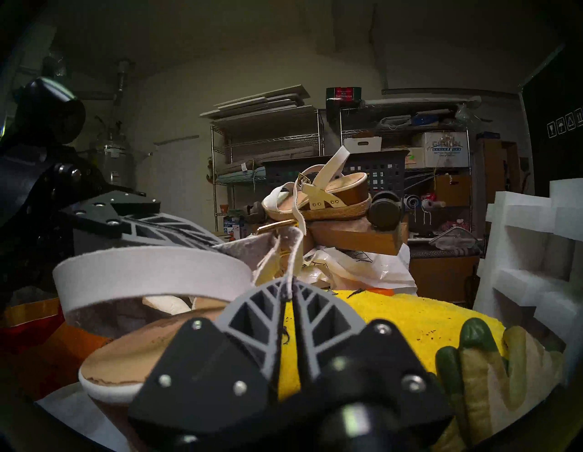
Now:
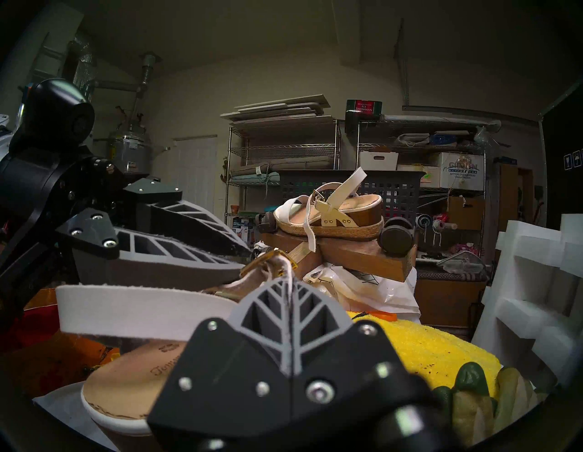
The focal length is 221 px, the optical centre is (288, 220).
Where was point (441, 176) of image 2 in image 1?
[425, 156]
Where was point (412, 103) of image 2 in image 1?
[391, 86]
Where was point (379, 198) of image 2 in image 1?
[365, 175]
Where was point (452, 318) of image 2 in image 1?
[449, 294]
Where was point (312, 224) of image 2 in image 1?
[300, 209]
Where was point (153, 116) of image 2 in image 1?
[132, 123]
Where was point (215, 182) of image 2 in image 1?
[201, 183]
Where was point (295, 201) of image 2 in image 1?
[282, 189]
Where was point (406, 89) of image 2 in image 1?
[384, 73]
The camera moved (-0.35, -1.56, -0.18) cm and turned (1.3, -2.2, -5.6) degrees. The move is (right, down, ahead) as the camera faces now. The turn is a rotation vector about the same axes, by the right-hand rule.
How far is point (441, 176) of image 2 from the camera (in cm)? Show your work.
Match in image 1: (425, 156)
Lens distortion: too large to triangulate
Depth by eye ≈ 185.6 cm
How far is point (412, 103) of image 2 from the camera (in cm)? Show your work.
Match in image 1: (391, 86)
Lens distortion: too large to triangulate
Depth by eye ≈ 218.4 cm
